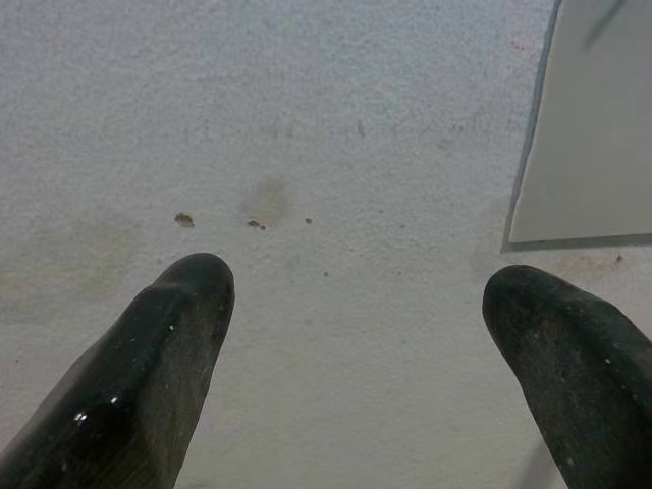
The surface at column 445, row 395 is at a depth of 30.1 centimetres.
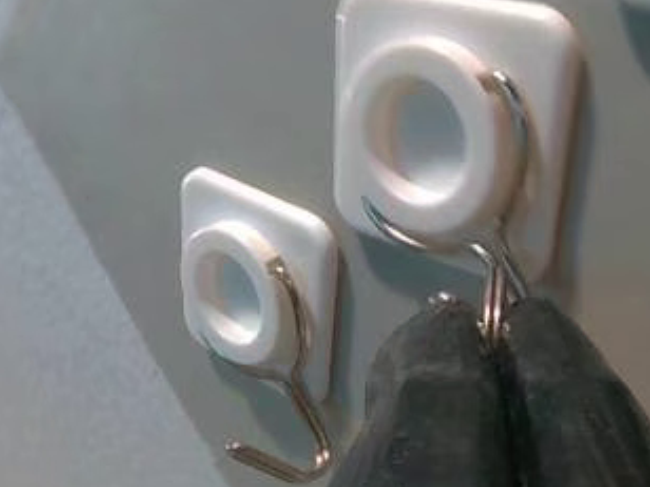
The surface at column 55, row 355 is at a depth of 27.3 centimetres.
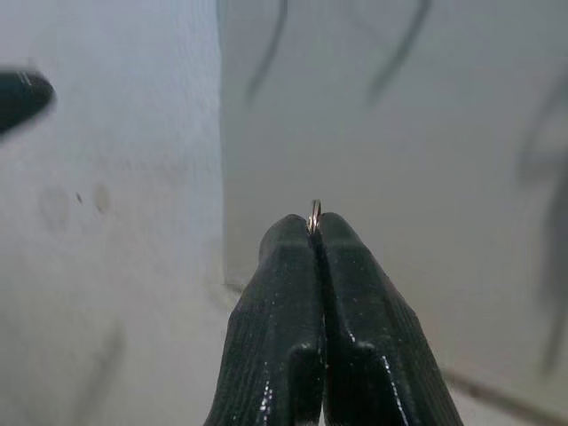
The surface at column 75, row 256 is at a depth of 36.9 centimetres.
